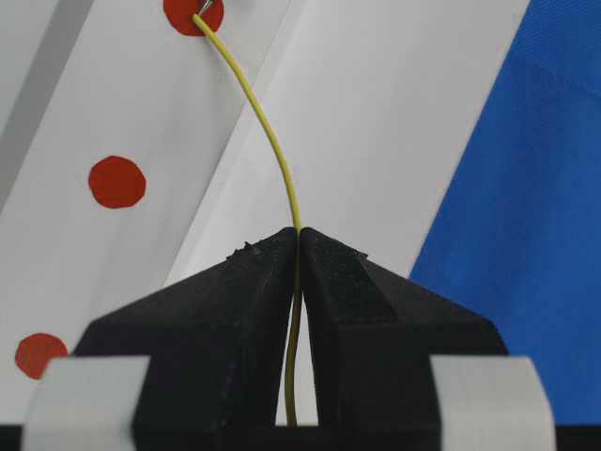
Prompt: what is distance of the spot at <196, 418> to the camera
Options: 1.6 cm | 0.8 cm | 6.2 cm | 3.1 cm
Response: 6.2 cm

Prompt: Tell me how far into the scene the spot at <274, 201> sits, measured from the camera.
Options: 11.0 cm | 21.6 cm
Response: 21.6 cm

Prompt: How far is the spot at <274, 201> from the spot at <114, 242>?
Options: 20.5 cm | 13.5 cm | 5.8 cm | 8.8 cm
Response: 5.8 cm

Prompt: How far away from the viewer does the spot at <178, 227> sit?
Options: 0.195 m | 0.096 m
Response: 0.195 m

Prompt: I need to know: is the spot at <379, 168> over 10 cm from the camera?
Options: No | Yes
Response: Yes

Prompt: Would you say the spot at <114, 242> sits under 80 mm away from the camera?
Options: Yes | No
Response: No

